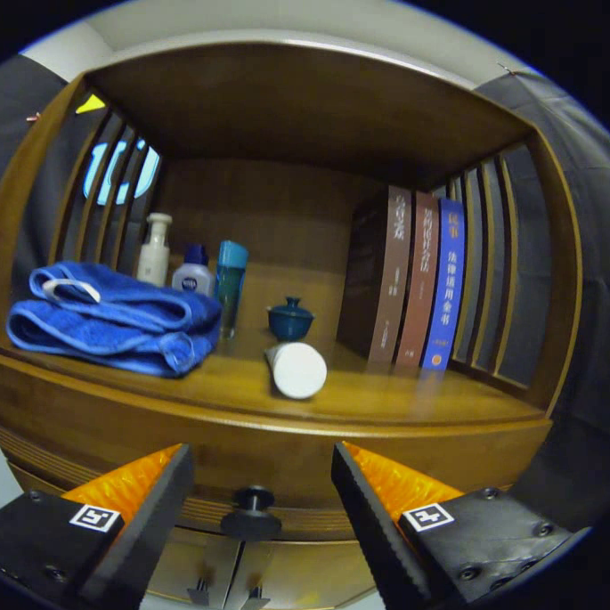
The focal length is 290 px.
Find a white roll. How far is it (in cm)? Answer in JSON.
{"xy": [298, 370], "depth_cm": 18.8}
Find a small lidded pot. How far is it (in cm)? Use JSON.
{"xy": [290, 318], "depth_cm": 39.3}
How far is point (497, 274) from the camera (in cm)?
28.6
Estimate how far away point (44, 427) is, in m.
0.159
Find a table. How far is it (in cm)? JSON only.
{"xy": [402, 397], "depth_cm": 21.5}
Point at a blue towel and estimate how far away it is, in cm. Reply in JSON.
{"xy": [109, 316], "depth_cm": 20.1}
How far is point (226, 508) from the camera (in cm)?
15.3
